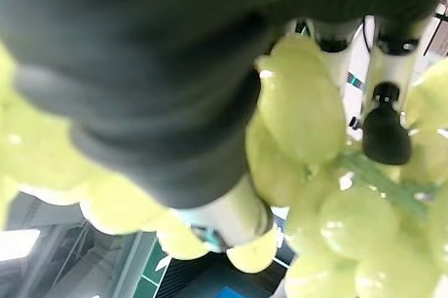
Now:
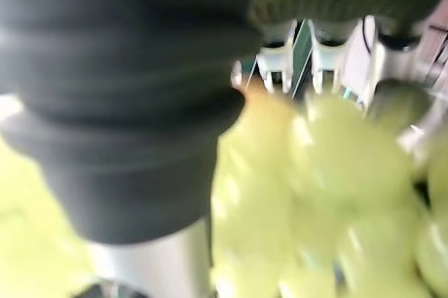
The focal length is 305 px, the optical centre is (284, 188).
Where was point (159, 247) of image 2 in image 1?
moved
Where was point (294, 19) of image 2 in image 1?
on the gripper
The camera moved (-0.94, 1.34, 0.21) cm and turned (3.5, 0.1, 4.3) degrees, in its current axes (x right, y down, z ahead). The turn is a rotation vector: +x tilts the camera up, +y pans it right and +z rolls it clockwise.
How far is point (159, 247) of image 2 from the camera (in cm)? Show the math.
In image 1: it moved, so can't triangulate
Depth by eye ≈ 6.8 cm
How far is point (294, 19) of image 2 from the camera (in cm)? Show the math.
In image 1: it moves with the camera, so can't triangulate
Depth by eye ≈ 7.2 cm
